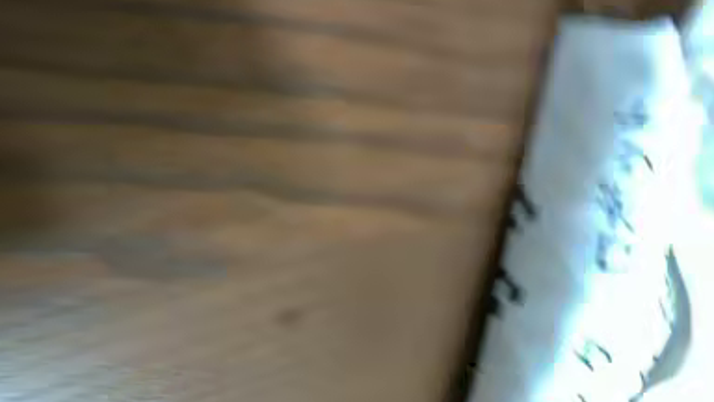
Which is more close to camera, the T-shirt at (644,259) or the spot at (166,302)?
spot at (166,302)
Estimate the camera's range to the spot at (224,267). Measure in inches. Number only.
6.0
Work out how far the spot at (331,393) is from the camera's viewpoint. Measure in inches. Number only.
6.9
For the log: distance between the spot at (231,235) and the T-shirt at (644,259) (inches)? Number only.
5.4
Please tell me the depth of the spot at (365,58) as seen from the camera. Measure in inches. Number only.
6.9
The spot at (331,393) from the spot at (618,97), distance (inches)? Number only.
5.4
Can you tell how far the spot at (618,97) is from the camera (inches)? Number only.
8.2
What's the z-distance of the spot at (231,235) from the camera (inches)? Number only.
6.0
